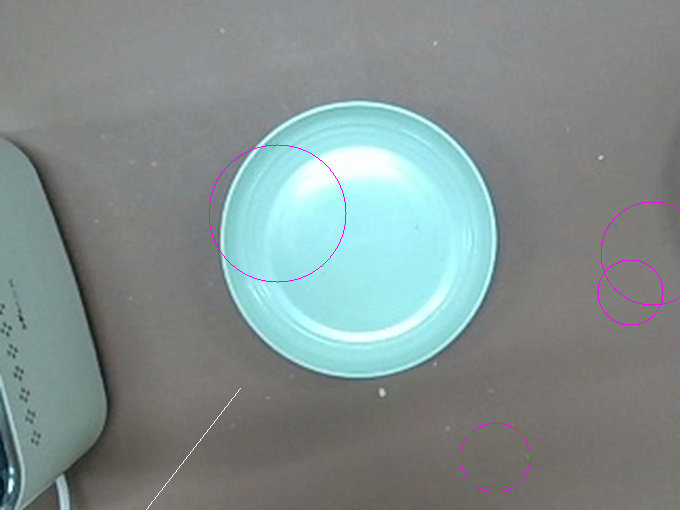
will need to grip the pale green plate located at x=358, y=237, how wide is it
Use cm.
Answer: 19.8 centimetres
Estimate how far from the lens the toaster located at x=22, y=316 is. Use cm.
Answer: 49.1 centimetres
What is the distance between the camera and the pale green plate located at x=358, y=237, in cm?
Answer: 60.0 centimetres
